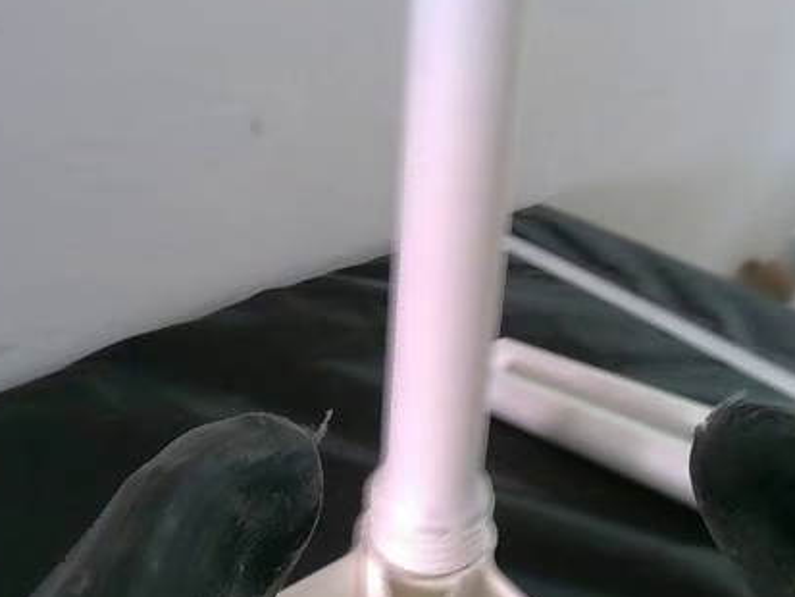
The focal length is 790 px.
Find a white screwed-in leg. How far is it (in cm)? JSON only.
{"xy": [428, 524], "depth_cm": 29.7}
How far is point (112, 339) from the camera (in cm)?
49.2
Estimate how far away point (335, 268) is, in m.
0.602
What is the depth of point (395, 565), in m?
0.306
